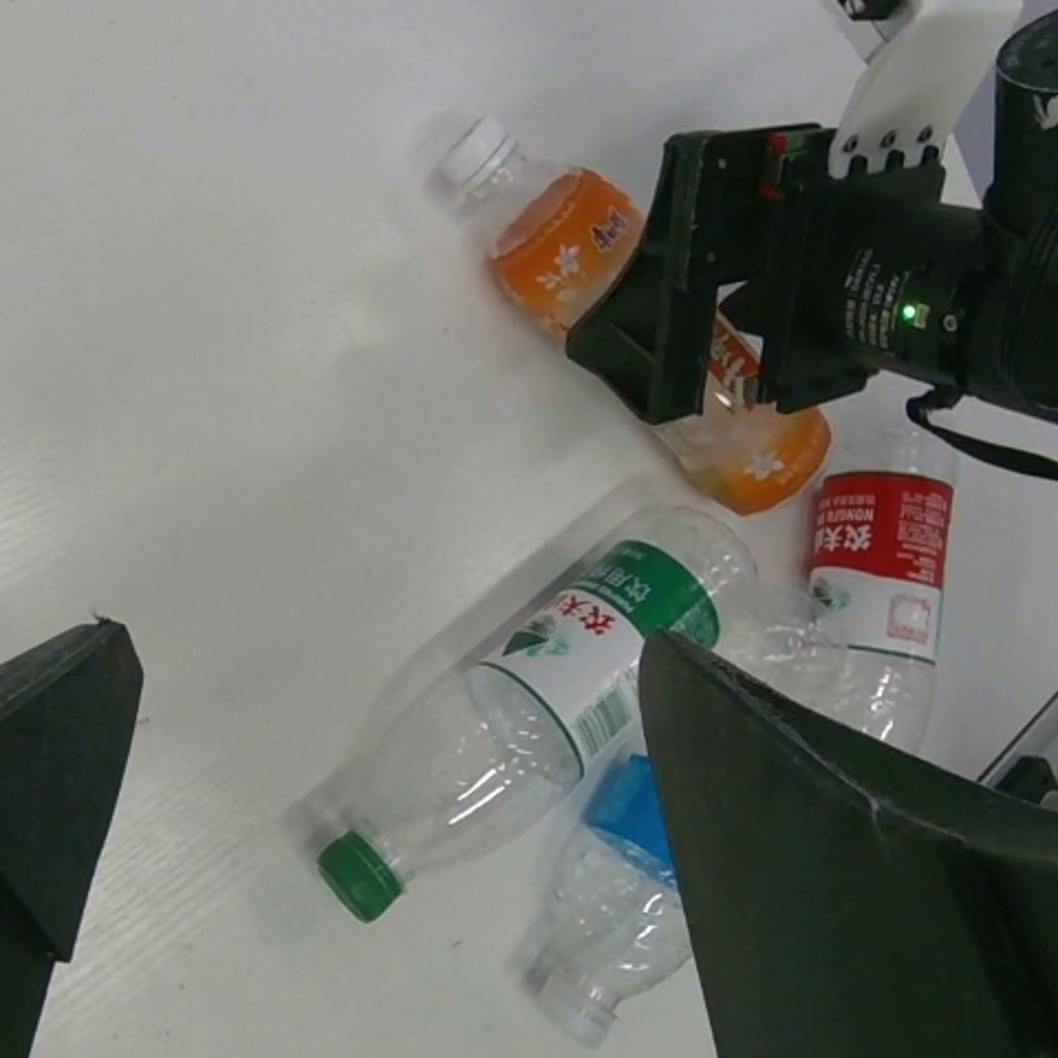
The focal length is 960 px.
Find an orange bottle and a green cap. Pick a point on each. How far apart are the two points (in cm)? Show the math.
Orange bottle: at (554, 219), depth ~ 41.1 cm
Green cap: at (358, 876), depth ~ 36.0 cm
Gap in the image plane ~ 27.7 cm
Depth gap = 41.1 - 36.0 = 5.1 cm
Distance = sqrt(gap in the image plane**2 + depth gap**2) = sqrt(27.7**2 + 5.1**2) = 28.2 cm
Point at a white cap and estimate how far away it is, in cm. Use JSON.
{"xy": [488, 142], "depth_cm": 44.0}
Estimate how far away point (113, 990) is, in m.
0.352
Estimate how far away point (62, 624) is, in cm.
35.1
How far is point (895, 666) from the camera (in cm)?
45.8
